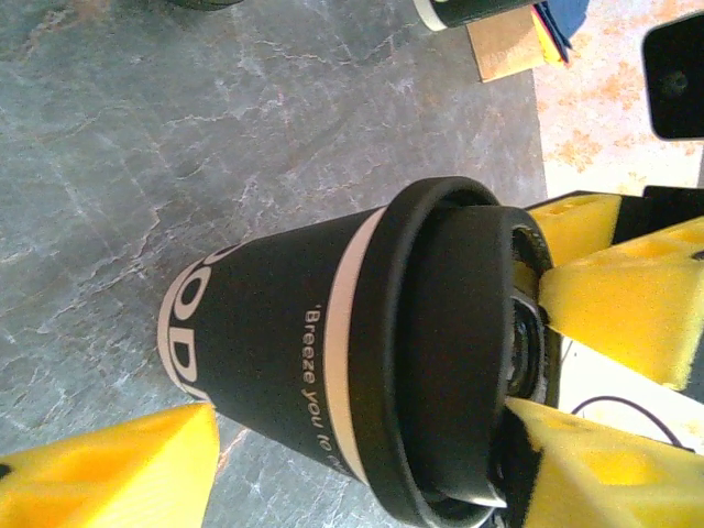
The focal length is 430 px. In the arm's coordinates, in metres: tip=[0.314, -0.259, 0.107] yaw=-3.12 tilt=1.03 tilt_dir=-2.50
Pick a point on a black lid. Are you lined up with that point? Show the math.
Black lid: pixel (440, 352)
Where the gripper would land if it went straight down: (352, 425)
Error right in the image: about 0.000 m
Error up in the image: about 0.017 m
Image right, in the arm's axes = (cos(yaw), sin(yaw)) = (cos(-3.12), sin(-3.12)) = (-1.000, -0.022)
Image up, in the arm's axes = (-sin(yaw), cos(yaw)) = (0.022, -1.000)
Move = error right * image right + error up * image up = 0.000 * (-1.000, -0.022) + 0.017 * (0.022, -1.000) = (0.000, -0.017) m
New position = tip + move = (0.314, -0.259) + (0.000, -0.017) = (0.314, -0.276) m
Distance to move = sqrt(0.000^2 + (-0.017)^2) = 0.017 m
Lined up (within 0.02 m)? 0.017 < 0.02, so yes
